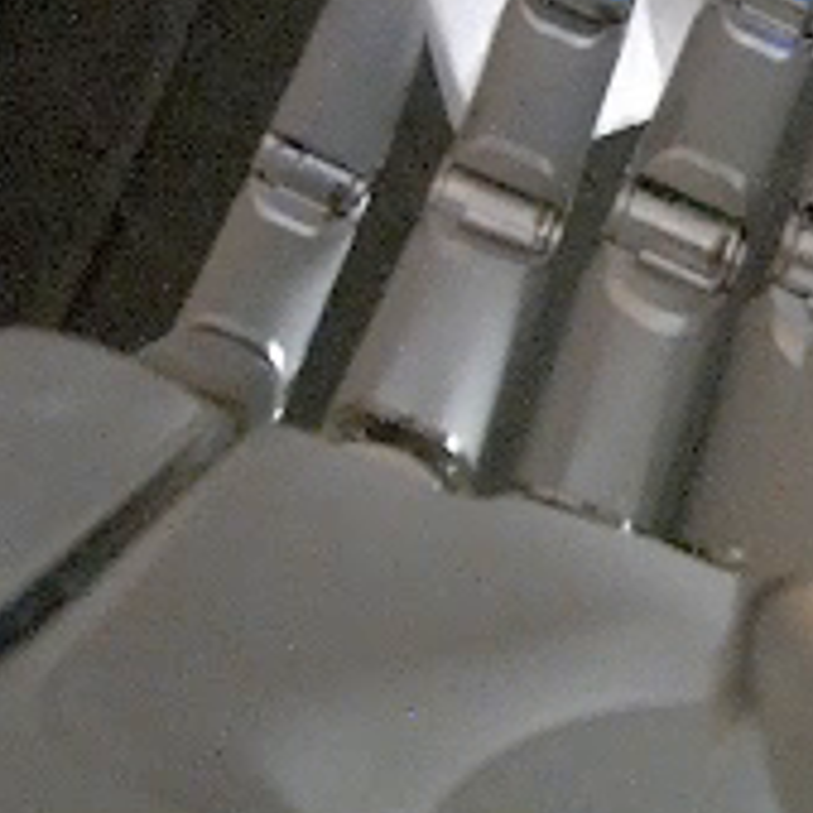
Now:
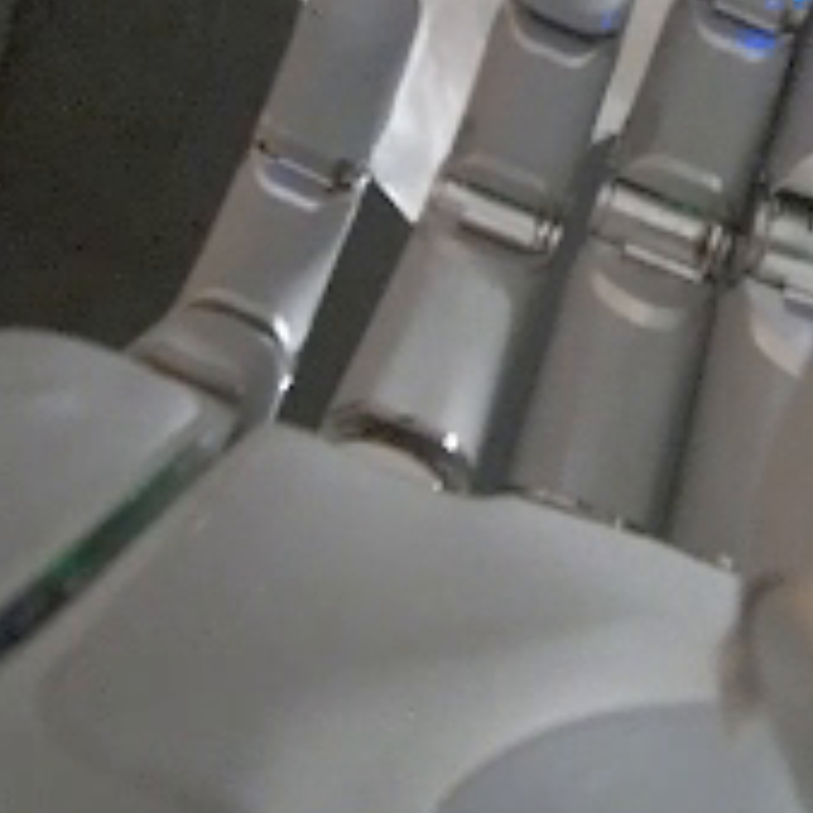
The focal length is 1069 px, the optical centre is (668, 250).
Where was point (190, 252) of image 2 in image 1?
hidden
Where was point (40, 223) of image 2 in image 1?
[193, 223]
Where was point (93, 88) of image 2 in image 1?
[250, 102]
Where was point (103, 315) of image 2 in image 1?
hidden
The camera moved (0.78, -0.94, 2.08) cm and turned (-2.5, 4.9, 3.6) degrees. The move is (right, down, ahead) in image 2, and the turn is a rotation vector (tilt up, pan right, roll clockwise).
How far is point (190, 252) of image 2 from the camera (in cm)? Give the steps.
In image 1: hidden, so can't triangulate
Depth by eye ~ 62.6 cm
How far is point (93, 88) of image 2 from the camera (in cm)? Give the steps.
In image 1: (250, 102)
Lens distortion: small, but non-square pixels can throw off triangulation
Depth by eye ~ 57.7 cm
